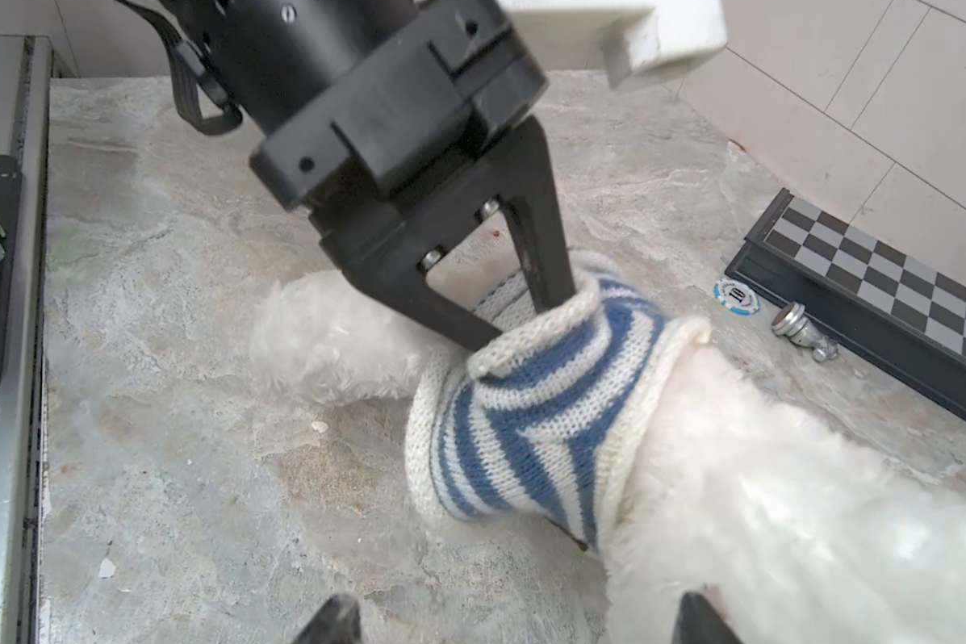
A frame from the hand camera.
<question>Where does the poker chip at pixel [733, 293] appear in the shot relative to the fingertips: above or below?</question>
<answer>The poker chip at pixel [733, 293] appears above the fingertips in the shot.</answer>
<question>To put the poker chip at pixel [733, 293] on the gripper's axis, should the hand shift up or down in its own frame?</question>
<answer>To aim directly at the poker chip at pixel [733, 293], the end effector must shift, in its own frame, down.</answer>
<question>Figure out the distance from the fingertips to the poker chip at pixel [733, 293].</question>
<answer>The poker chip at pixel [733, 293] sits 0.44 m from the gripper's fingertips.</answer>
